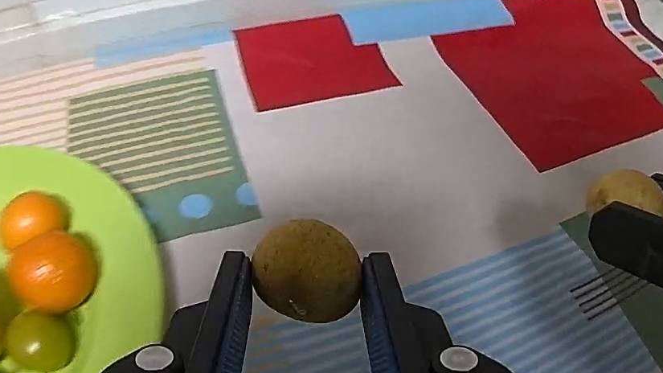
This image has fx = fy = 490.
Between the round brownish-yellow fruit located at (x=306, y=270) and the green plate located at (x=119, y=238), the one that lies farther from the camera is the green plate.
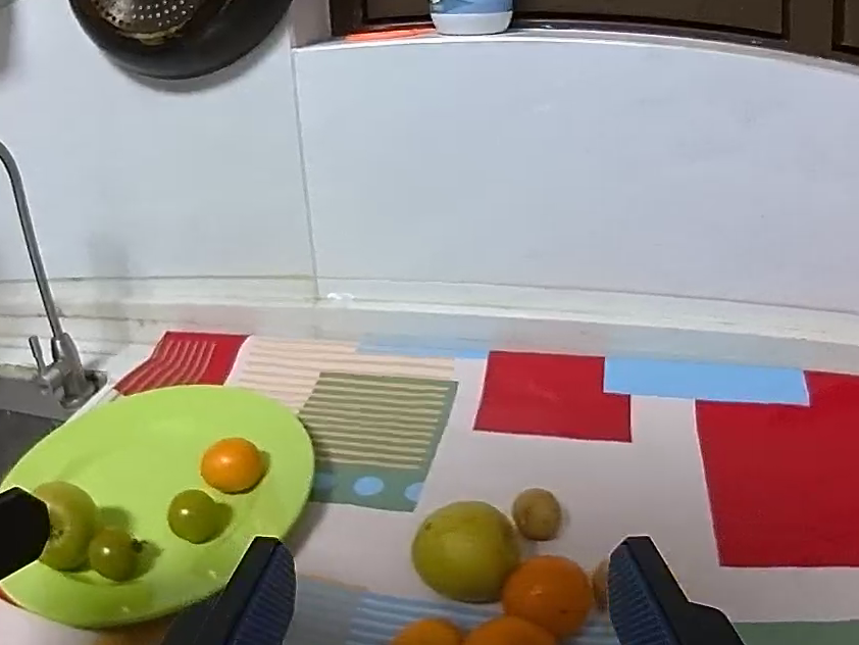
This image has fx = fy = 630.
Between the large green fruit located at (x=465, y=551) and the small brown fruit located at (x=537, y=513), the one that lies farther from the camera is the small brown fruit.
